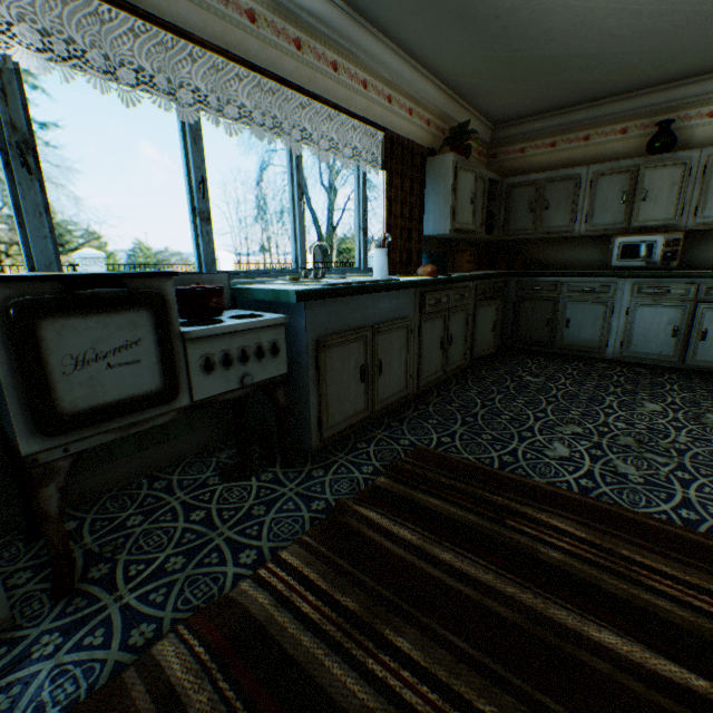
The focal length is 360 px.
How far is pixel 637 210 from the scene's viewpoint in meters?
4.23

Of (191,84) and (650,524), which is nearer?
(650,524)

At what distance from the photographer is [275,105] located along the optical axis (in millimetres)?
2561

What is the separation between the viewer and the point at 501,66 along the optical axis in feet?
12.0

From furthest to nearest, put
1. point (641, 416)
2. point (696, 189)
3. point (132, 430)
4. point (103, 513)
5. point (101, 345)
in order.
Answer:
1. point (696, 189)
2. point (641, 416)
3. point (103, 513)
4. point (132, 430)
5. point (101, 345)

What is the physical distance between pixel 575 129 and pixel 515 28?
2357mm

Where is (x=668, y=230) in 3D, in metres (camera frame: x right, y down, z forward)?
(3.62, -1.47, 4.13)

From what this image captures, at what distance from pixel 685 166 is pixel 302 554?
5.41 m

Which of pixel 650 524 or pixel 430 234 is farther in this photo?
pixel 430 234

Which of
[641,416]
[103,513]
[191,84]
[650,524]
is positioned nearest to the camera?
[650,524]

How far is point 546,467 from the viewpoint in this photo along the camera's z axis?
7.38ft

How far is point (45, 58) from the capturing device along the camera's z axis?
5.61 ft

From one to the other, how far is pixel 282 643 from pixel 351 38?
4.02 m

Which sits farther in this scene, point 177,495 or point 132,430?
point 177,495

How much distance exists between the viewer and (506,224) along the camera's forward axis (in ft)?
17.1

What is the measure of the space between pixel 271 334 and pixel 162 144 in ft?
237

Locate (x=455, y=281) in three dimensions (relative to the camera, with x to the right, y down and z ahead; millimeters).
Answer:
(1001, -763, 3619)

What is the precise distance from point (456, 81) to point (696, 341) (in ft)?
12.8

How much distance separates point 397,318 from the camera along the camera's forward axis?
2.92m

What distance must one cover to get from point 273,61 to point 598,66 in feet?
11.3

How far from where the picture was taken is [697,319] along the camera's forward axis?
3846 mm

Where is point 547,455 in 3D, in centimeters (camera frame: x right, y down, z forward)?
(128, 66, 239)

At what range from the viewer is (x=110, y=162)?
5519cm
